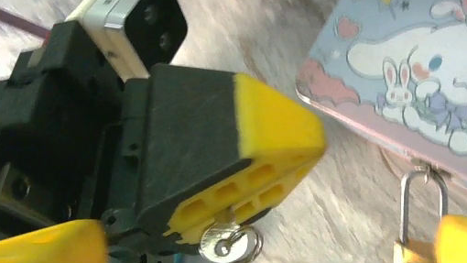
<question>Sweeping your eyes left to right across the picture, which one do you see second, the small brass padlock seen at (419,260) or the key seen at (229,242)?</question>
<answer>the small brass padlock</answer>
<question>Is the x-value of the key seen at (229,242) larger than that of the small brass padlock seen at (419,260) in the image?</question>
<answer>no</answer>
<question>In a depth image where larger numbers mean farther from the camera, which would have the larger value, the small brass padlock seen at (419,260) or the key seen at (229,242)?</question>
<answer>the small brass padlock</answer>
